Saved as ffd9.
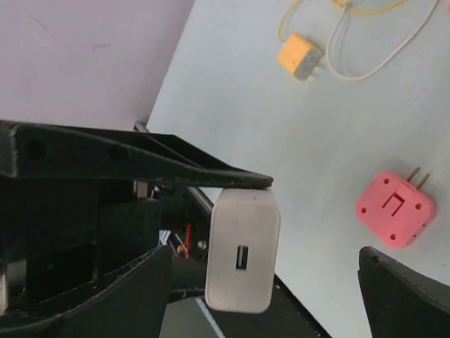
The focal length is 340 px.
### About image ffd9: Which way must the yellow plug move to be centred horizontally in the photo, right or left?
Left

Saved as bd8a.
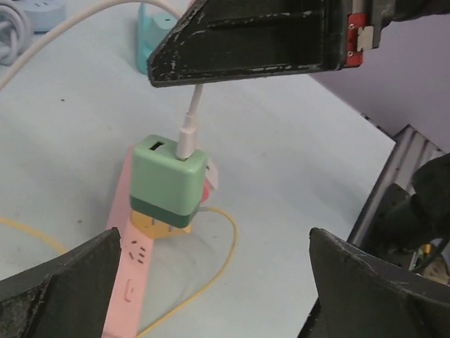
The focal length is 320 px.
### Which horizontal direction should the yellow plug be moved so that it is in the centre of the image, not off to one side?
Right

